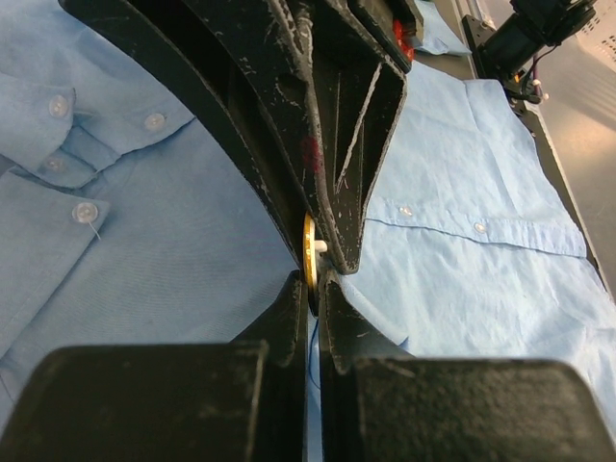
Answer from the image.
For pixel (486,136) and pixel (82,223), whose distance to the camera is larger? pixel (486,136)
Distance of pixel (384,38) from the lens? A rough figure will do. approximately 0.12 meters
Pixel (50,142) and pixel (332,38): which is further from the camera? pixel (50,142)
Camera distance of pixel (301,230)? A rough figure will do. approximately 0.14 meters
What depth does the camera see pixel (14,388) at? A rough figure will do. approximately 0.16 meters
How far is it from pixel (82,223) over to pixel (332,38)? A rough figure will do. approximately 0.16 meters
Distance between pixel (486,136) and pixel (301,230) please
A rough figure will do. approximately 0.40 meters
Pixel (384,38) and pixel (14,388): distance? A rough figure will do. approximately 0.20 meters
